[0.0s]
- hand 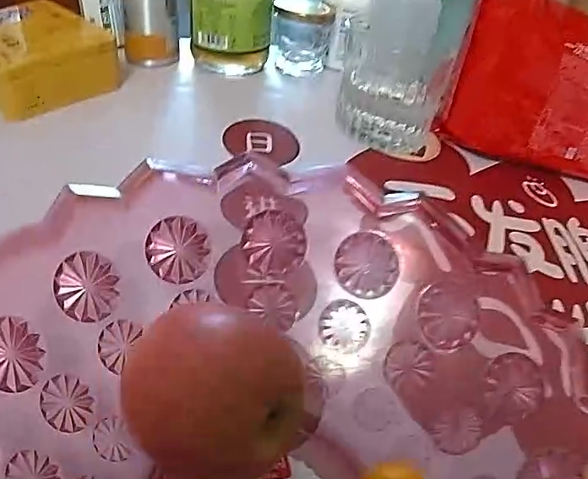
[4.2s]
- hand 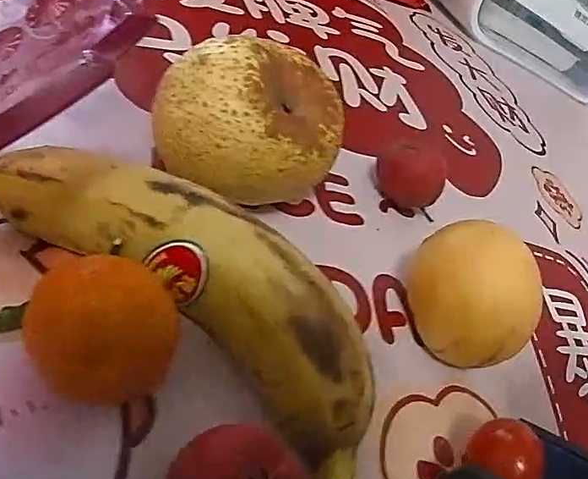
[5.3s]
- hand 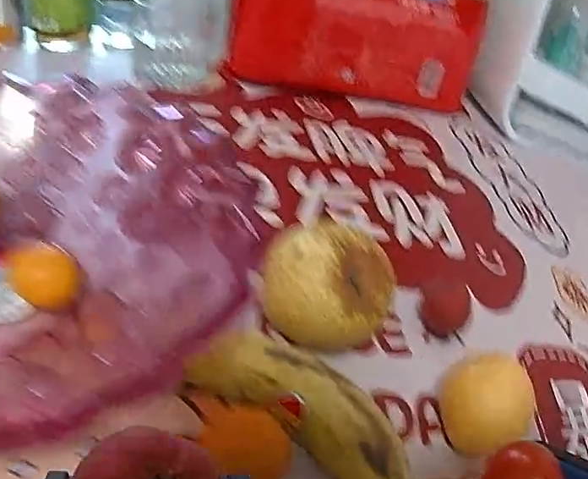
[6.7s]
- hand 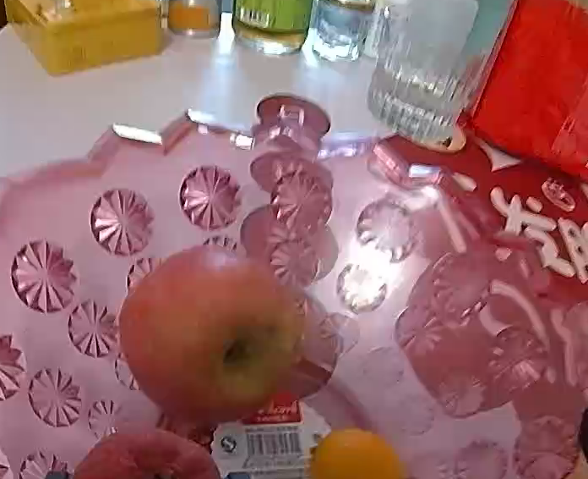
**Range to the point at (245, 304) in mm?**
Approx. 174mm

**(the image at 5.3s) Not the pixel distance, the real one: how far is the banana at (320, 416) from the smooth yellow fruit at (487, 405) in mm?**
Approx. 86mm

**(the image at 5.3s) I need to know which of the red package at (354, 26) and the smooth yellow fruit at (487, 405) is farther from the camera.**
The red package

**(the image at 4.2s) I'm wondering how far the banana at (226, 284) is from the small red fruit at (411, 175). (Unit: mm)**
Approx. 122mm

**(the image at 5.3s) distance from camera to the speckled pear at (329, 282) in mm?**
Approx. 244mm

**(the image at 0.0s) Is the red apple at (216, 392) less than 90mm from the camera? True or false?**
False

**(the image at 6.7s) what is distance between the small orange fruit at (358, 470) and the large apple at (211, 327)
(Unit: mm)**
Approx. 74mm

